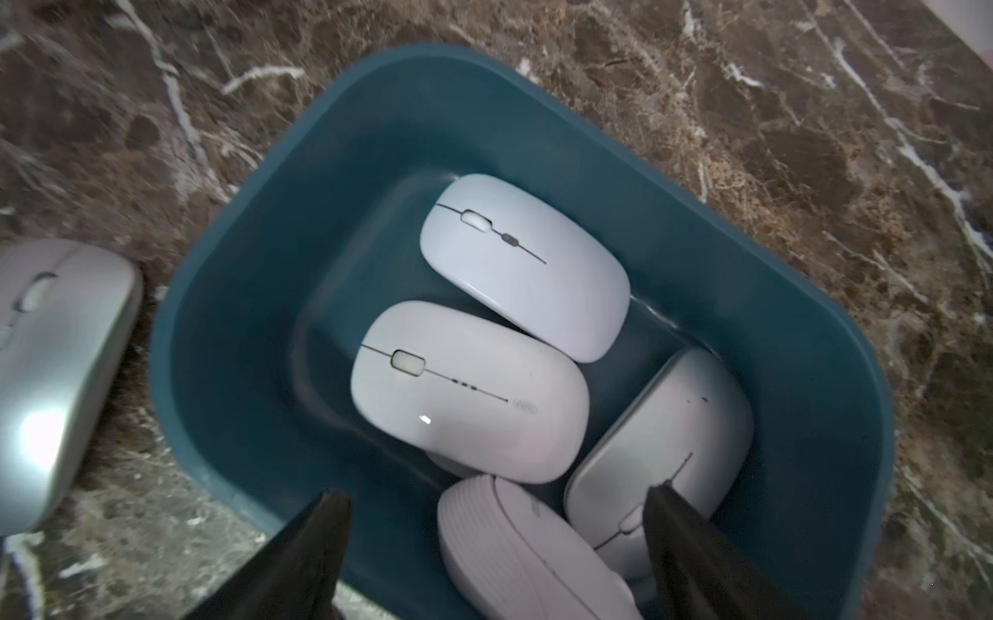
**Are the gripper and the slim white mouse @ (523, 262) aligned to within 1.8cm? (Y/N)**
N

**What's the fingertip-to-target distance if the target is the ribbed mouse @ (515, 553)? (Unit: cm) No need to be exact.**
My estimate: 3cm.

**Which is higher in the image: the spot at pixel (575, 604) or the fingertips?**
The fingertips are higher in the image.

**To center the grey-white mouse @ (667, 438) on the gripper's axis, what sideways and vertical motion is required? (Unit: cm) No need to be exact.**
Move 8cm to the right and 3cm down.

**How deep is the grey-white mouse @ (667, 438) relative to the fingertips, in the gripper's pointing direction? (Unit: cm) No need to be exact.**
Approx. 6cm.

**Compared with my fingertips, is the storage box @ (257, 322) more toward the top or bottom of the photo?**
The storage box @ (257, 322) is closer to the top edge than the fingertips.

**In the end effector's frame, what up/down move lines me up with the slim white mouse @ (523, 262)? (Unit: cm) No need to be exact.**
Shift 3cm up.

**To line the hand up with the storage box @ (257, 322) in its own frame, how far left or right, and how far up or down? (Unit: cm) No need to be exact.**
Go 9cm to the left and 2cm up.

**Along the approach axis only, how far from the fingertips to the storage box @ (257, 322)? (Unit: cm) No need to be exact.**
About 6cm.

